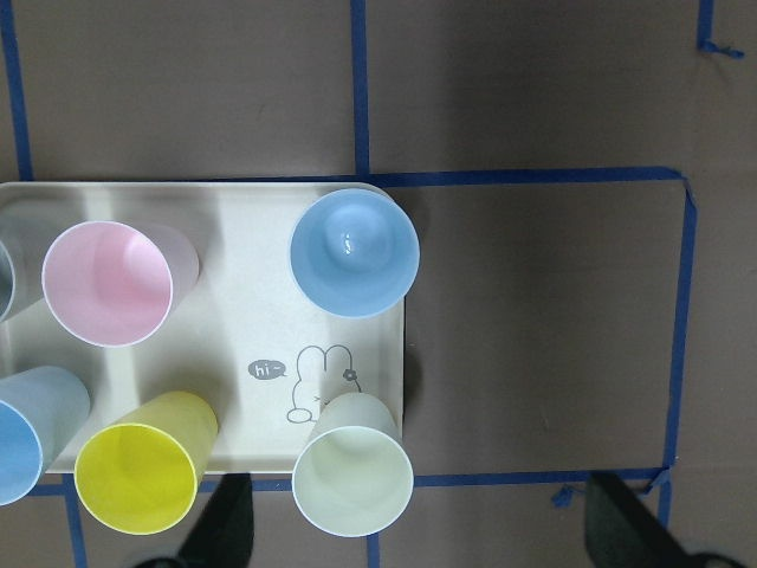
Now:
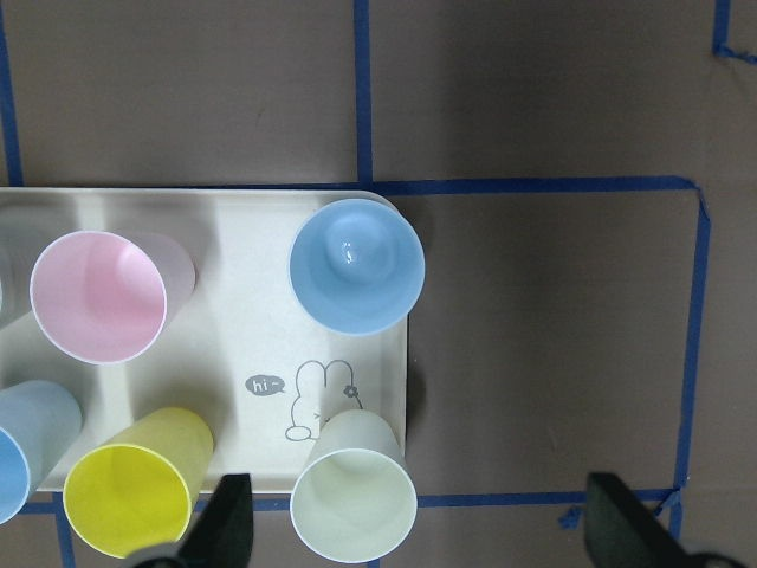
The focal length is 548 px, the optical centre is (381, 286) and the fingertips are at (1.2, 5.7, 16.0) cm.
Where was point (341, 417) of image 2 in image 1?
[340, 399]
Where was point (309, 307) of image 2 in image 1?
[309, 293]
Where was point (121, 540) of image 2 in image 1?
[128, 516]
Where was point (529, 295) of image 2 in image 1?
[520, 282]
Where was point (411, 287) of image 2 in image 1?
[406, 274]
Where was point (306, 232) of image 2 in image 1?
[305, 222]
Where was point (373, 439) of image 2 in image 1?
[371, 421]
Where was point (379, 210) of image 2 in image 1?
[376, 200]
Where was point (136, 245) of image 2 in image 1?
[143, 234]
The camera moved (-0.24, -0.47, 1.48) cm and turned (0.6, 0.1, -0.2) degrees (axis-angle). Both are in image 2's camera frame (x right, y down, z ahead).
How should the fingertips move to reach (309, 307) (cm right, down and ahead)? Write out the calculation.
Match in image 1: (309, 293)
Lens distortion: small, but the parallax is too slight for a reliable depth
Estimated depth ≈ 31.6 cm
Right of the camera = (x - centre x) · depth / focal length = (309 - 381) · 31.6 / 548 = -4.2 cm
Down from the camera = (y - centre y) · depth / focal length = (307 - 286) · 31.6 / 548 = 1.2 cm
From the fingertips = (right, down, depth) - fingertips = (-4.2, 1.2, 31.6) - (1.2, 5.7, 16.0) = (-5.4, -4.5, 15.6) cm
Is that point where the fingertips would close? no
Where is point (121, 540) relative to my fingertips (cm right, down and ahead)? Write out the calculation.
Match in image 1: (128, 516)
Lens distortion: small
Without the rotation = (128, 516) rotated by (-0.6, -0.1, 0.2) degrees = (125, 522)
Parallax in y = 522 - 540 = -18 px
Pixels from centre = 522 - 286 = 236 px
Depth = (focal length · move down - pixels from centre · move ahead) / parallax = (548 · (-0.47) - 236 · 1.48) / (-18) = (-257.56 - 349.28) / (-18) = -606.84 / (-18) = 33.7 cm
Right of the camera = (x - centre x) · depth / focal length = (121 - 381) · 33.7 / 548 = -16.0 cm
Down from the camera = (y - centre y) · depth / focal length = (540 - 286) · 33.7 / 548 = 15.6 cm
From the fingertips = (right, down, depth) - fingertips = (-16.0, 15.6, 33.7) - (1.2, 5.7, 16.0) = (-17.2, 9.9, 17.7) cm
Is that point where the fingertips would close? no
